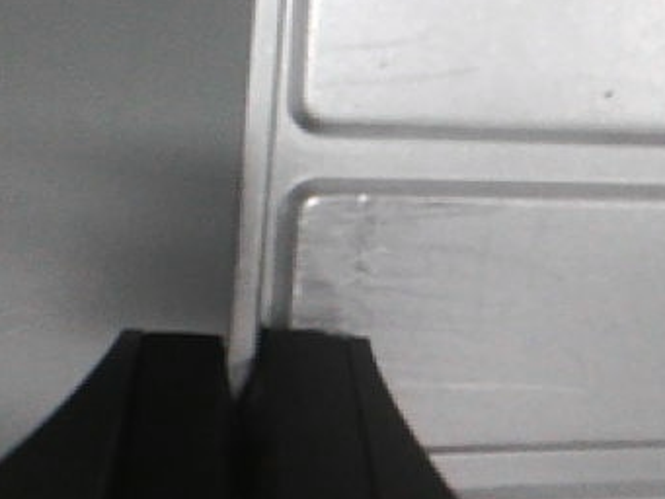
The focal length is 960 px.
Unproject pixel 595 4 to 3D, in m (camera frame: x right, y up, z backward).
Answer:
(0.037, 0.035, -0.142)

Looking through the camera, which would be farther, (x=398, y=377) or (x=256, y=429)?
(x=398, y=377)

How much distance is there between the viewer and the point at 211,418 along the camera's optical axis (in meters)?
0.099

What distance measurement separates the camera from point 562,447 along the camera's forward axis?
168 millimetres

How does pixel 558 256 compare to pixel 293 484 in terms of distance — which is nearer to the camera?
pixel 293 484

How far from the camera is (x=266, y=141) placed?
146mm

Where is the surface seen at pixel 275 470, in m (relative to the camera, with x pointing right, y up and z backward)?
(-0.005, -0.020, -0.089)

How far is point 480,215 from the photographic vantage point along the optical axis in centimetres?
15.2

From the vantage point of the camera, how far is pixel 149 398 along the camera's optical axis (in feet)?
0.330

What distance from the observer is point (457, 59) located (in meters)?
0.141

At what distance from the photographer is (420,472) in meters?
0.091

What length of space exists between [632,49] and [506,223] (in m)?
0.031

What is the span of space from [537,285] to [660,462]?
0.133 feet

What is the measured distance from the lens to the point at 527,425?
165 millimetres

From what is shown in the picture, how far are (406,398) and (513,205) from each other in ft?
0.117

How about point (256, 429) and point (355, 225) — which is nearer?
point (256, 429)

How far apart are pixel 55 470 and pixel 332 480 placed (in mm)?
24

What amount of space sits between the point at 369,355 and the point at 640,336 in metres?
0.061

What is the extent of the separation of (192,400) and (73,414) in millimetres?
13

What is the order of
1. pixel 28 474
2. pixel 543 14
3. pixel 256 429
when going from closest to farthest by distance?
pixel 28 474
pixel 256 429
pixel 543 14

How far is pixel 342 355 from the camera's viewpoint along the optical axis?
114 mm

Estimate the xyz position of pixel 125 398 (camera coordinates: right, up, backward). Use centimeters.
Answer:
(-2.1, -1.5, -9.9)

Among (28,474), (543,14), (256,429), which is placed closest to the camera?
(28,474)
